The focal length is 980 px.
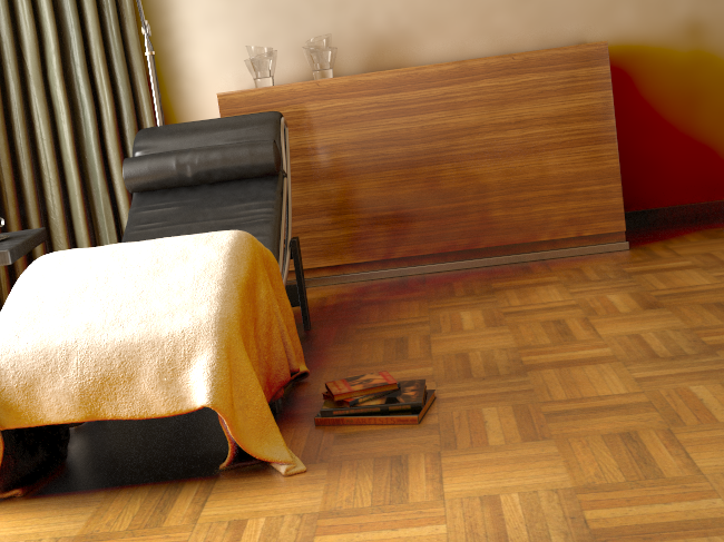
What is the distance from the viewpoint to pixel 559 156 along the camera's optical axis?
419 centimetres

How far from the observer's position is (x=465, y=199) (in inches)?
167

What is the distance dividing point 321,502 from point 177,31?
3.07 metres

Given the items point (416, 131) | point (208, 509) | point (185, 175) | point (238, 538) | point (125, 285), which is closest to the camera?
point (238, 538)

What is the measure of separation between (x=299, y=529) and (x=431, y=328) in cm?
147

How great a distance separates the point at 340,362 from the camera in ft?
10.3

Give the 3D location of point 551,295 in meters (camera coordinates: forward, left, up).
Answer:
(3.64, -0.70, -0.09)

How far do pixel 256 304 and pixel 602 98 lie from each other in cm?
217

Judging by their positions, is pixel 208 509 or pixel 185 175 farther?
pixel 185 175

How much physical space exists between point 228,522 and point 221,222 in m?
1.53

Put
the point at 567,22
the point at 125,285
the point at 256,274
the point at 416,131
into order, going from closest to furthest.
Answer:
the point at 125,285
the point at 256,274
the point at 416,131
the point at 567,22

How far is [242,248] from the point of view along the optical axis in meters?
2.57

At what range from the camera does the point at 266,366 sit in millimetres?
2605

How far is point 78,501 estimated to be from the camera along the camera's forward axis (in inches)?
90.0

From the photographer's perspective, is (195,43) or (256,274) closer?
(256,274)

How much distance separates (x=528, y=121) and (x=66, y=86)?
6.62 ft

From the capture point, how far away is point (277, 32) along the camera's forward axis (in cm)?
457

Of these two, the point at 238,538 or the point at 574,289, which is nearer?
the point at 238,538

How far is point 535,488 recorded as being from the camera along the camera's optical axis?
2048mm

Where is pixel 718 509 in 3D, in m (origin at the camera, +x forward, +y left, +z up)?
(1.86, -0.66, -0.44)

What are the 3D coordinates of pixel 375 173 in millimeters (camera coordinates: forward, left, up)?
(4240, -60, 425)

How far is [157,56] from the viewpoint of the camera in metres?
4.62

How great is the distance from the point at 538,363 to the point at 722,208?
2.20 metres
